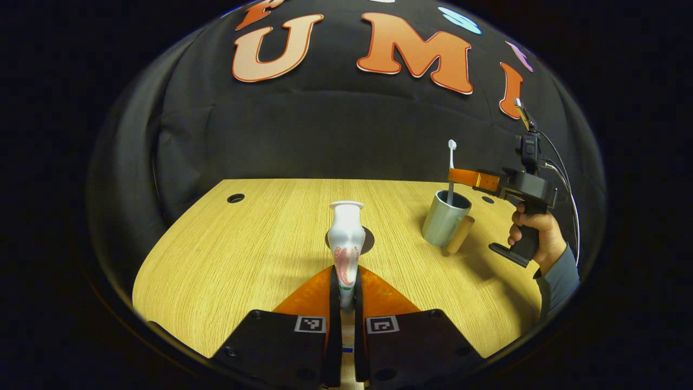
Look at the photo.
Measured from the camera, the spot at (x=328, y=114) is 0.45 m away.
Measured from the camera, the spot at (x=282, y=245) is 0.32 m away.
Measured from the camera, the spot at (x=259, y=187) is 0.52 m away.
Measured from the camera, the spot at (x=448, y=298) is 0.20 m away.
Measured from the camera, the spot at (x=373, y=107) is 0.45 m away.
